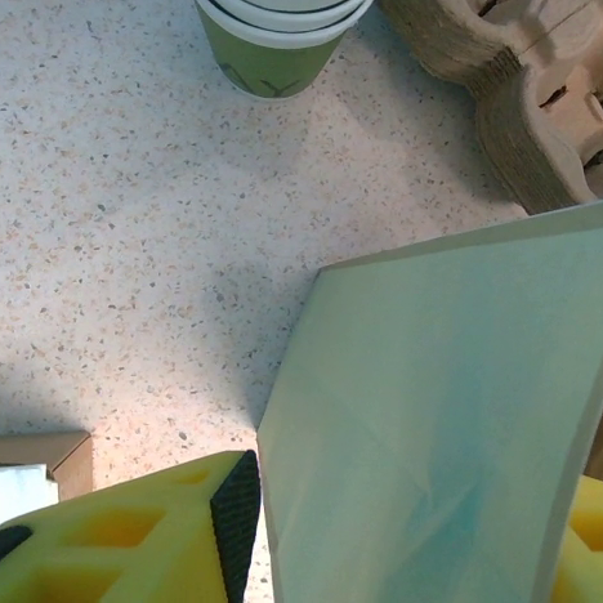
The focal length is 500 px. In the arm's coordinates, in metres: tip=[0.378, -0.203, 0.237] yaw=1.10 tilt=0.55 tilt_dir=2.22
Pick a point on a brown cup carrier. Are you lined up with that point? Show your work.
Brown cup carrier: pixel (586, 84)
Going straight down, the gripper lands at: (276, 354)
Error right in the image: about 0.179 m
Error up in the image: about 0.162 m
Image right, in the arm's axes = (cos(yaw), sin(yaw)) = (cos(1.10), sin(1.10)) = (0.454, 0.891)
Image up, in the arm's axes = (-sin(yaw), cos(yaw)) = (-0.891, 0.454)
Move = error right * image right + error up * image up = 0.179 * (0.454, 0.891) + 0.162 * (-0.891, 0.454) = (-0.063, 0.233) m
Target = tip + move = (0.378, -0.203) + (-0.063, 0.233) = (0.315, 0.030) m
Length of the move = sqrt((-0.063)^2 + 0.233^2) = 0.241 m
Lined up (within 0.02 m)? 0.241 >= 0.02, so no
